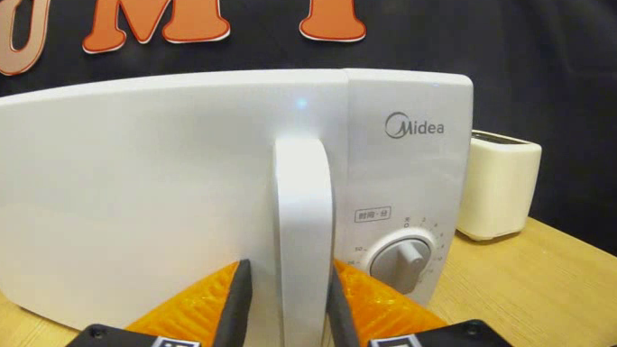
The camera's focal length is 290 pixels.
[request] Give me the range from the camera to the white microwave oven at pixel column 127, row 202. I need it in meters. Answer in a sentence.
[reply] The white microwave oven at pixel column 127, row 202 sits about 0.123 m away.
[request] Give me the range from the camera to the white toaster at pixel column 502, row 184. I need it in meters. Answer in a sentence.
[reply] The white toaster at pixel column 502, row 184 sits about 0.337 m away.
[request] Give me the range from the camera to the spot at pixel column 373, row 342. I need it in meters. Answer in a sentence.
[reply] The spot at pixel column 373, row 342 sits about 0.075 m away.
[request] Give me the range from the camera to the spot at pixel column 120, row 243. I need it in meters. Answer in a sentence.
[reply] The spot at pixel column 120, row 243 sits about 0.130 m away.
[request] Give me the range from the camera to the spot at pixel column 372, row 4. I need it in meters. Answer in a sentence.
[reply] The spot at pixel column 372, row 4 sits about 0.545 m away.
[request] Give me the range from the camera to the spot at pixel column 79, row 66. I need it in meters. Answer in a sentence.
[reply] The spot at pixel column 79, row 66 sits about 0.479 m away.
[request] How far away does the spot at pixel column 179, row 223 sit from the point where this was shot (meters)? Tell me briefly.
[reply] Roughly 0.130 m.
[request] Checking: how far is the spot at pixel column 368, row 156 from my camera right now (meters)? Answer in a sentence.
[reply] The camera is 0.131 m from the spot at pixel column 368, row 156.
